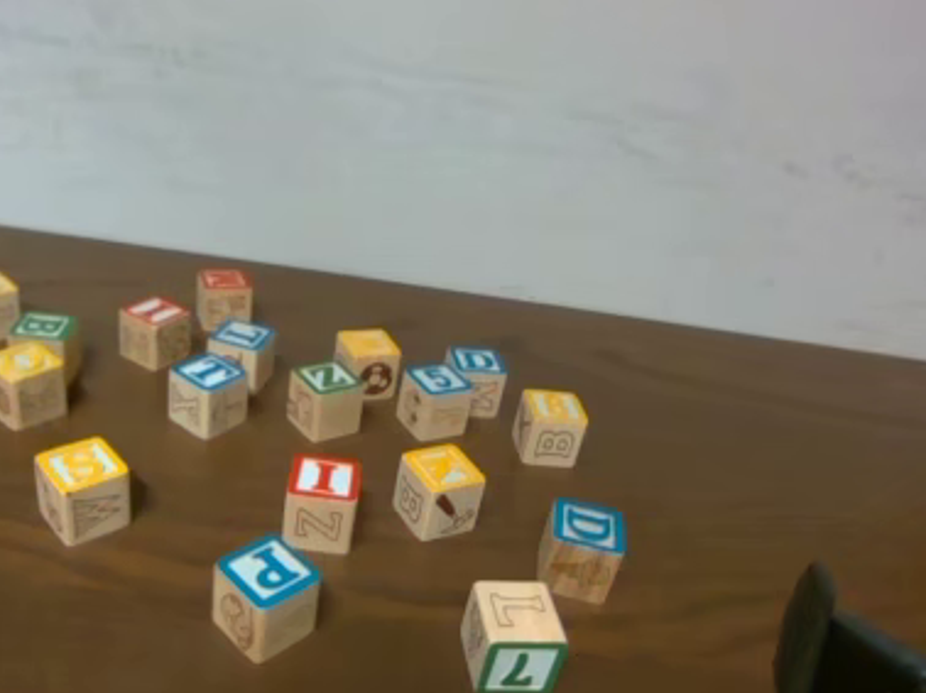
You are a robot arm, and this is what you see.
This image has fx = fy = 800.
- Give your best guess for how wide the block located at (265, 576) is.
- 0.043 m.
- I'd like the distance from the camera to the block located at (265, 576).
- 0.293 m.
